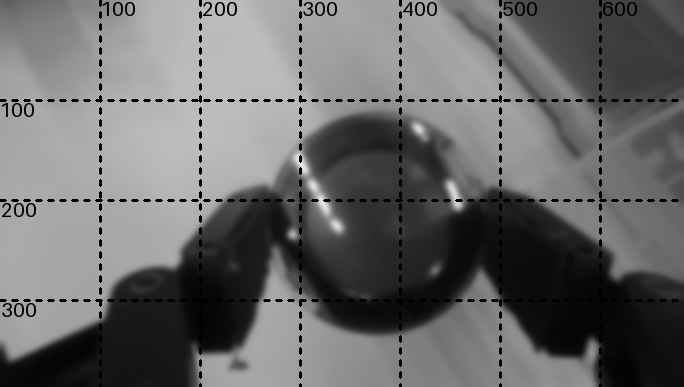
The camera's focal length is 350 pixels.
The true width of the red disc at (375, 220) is 33 mm.
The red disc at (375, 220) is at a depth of 82 mm.
